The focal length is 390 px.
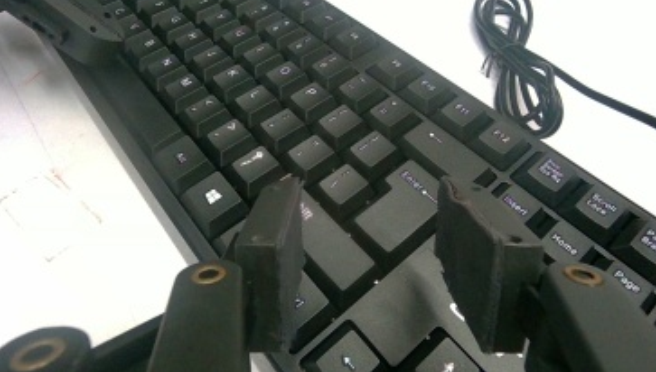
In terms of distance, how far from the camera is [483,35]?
0.711 feet

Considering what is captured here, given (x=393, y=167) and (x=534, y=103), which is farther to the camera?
(x=534, y=103)

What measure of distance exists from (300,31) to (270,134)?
6.8 cm

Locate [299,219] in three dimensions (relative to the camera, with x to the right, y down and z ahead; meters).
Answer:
(-0.007, 0.008, 0.093)

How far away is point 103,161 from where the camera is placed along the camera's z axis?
0.176 m

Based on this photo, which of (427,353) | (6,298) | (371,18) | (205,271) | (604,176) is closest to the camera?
(205,271)

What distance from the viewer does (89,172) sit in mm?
173

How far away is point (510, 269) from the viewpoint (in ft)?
0.224

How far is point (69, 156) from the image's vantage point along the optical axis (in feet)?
0.585

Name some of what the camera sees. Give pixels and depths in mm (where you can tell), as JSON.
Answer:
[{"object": "coiled cable", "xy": [514, 60]}, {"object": "keyboard", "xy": [315, 107], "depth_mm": 162}]

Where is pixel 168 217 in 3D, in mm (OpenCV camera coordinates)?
(-62, 12, 155)

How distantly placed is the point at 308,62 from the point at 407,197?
8.3 cm

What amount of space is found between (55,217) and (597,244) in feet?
0.661

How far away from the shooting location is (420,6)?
0.798ft

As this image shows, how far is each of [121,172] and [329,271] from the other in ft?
0.354

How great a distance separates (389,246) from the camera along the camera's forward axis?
0.126 m

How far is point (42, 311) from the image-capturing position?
137mm

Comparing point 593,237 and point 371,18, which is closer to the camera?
point 593,237
